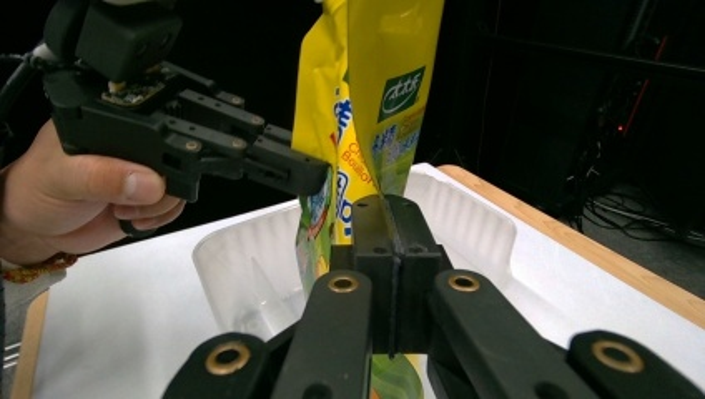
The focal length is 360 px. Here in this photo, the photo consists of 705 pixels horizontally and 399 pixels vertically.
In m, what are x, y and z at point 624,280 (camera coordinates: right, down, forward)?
(0.302, 0.088, 0.395)

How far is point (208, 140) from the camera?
174 millimetres

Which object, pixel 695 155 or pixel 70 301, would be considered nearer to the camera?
pixel 70 301

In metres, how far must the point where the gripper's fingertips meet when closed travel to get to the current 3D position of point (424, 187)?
0.271

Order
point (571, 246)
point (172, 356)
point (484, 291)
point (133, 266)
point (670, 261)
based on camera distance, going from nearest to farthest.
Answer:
point (484, 291), point (172, 356), point (133, 266), point (571, 246), point (670, 261)

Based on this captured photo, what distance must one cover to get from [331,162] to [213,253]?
156 millimetres

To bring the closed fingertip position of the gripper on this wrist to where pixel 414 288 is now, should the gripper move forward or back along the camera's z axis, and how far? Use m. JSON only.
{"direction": "back", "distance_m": 0.032}

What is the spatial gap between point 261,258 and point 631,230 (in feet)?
5.734

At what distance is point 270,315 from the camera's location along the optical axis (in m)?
0.328

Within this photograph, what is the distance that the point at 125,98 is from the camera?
0.169 m

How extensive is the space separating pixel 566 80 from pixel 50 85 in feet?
4.961

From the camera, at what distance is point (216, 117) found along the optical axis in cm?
20.5

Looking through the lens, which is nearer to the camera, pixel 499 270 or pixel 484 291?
pixel 484 291

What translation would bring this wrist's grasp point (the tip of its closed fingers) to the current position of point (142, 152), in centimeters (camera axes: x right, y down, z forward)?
(-10.7, -3.1, 5.6)

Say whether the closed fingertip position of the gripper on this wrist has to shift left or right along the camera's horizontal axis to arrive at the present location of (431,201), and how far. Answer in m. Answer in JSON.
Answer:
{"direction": "right", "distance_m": 0.074}

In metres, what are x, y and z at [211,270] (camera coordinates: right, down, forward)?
(-0.111, 0.056, 0.288)

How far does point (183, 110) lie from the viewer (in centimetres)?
20.3

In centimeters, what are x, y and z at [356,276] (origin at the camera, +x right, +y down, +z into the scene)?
(0.1, 1.5, 7.3)

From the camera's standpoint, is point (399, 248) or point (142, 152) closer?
point (399, 248)

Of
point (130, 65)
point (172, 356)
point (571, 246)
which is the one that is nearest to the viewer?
point (130, 65)

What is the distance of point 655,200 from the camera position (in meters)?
1.569

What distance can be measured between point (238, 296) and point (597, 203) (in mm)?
1845

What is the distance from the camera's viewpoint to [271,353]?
6.0cm

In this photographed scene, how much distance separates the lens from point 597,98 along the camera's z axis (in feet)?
4.276

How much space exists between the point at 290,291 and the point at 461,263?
0.167 metres

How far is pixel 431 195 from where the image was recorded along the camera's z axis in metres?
0.370

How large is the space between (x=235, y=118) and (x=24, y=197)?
0.113m
